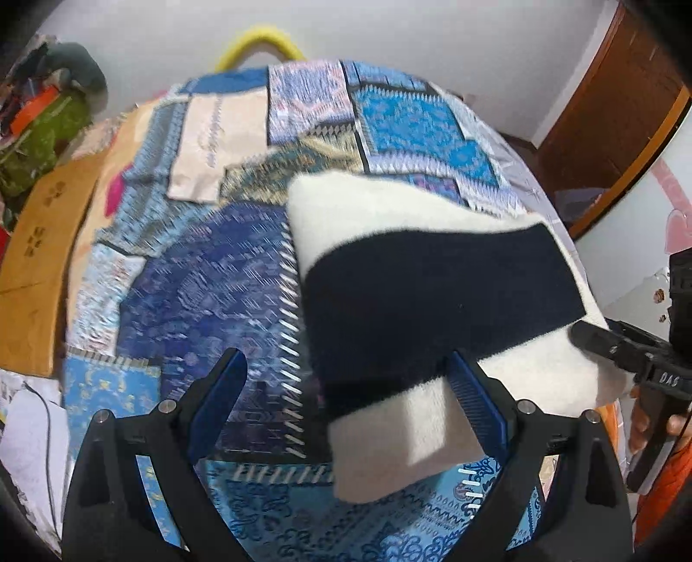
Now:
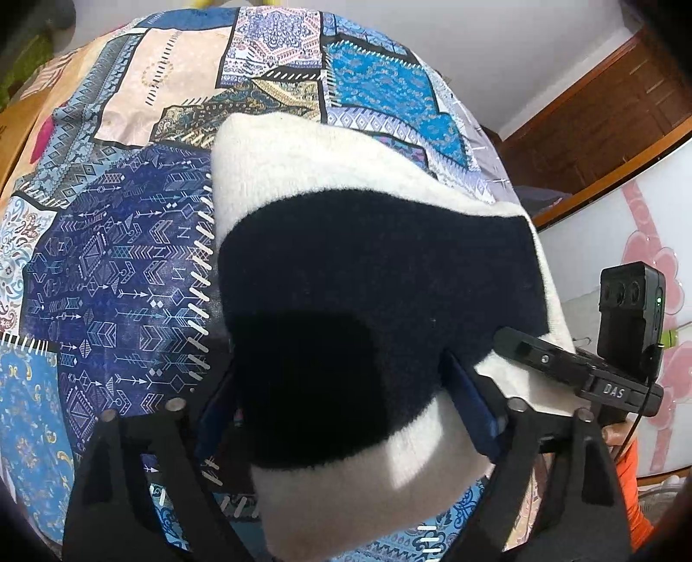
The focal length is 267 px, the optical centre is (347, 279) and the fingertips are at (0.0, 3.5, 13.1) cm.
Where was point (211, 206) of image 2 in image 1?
[291, 249]
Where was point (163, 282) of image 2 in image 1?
[259, 306]
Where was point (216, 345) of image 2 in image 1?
[304, 350]
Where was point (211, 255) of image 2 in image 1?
[297, 286]
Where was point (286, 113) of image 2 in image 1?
[336, 167]
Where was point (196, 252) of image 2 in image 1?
[283, 284]
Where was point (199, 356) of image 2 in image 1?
[290, 359]
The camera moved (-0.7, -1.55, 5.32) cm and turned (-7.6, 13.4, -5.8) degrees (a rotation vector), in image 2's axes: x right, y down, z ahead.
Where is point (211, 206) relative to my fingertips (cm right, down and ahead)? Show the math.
Same point in image 1: (291, 249)
Lens distortion: too large to triangulate
Estimated depth ≈ 15.4 cm
Right of the camera ≈ -8.9 cm
Down from the camera ≈ -4.8 cm
Offset = (right, down, depth) − fingertips = (-8.9, -4.8, 15.4) − (0.0, 3.5, 13.1) = (-8.9, -8.3, 2.3) cm
Between the fingers? no
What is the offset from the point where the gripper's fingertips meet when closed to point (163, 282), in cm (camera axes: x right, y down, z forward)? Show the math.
Same point in image 1: (259, 306)
Lens distortion: large, but it has little effect on this depth
With the camera's turn undone = (259, 306) rotated by (7.6, -13.4, 5.8) degrees = (182, 258)
Disparity in y = 258 − 282 = -24 px
Pixels from centre = 258 − 279 = -21 px
Depth = (focal length × move down − pixels from centre × move ahead) / disparity = (267 × (-1.55) − (-21) × 5.32) / (-24) = (-413.85 − (-111.72)) / (-24) = -302.13 / (-24) = 12.6 cm
Right of the camera ≈ -10.5 cm
Down from the camera ≈ 0.2 cm
Offset = (right, down, depth) − fingertips = (-10.5, 0.2, 12.6) − (0.0, 3.5, 13.1) = (-10.5, -3.3, -0.5) cm
Between the fingers? no
